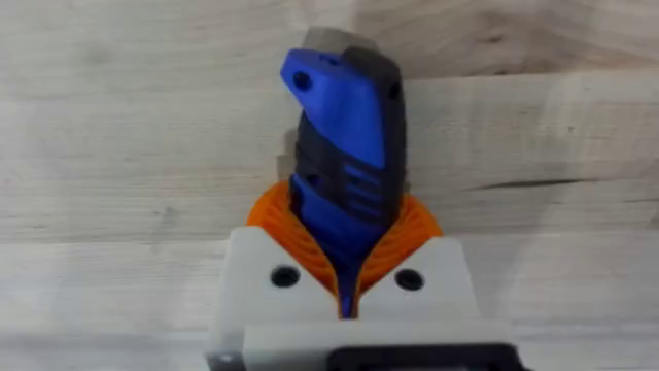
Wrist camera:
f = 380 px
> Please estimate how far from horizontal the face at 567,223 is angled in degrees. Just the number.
0
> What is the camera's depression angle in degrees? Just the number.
56
